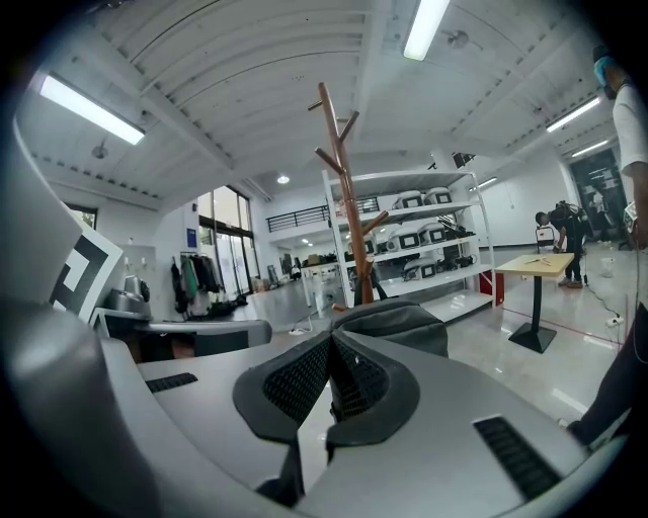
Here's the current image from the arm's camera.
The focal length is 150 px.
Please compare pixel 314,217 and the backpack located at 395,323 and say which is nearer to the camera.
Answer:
the backpack located at 395,323
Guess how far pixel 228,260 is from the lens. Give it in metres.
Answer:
4.704 m
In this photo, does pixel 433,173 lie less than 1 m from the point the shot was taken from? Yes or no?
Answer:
no
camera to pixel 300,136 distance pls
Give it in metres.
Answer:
1.822 m
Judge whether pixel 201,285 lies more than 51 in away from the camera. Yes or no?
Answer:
yes
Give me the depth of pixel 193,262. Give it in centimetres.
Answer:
252.2 cm
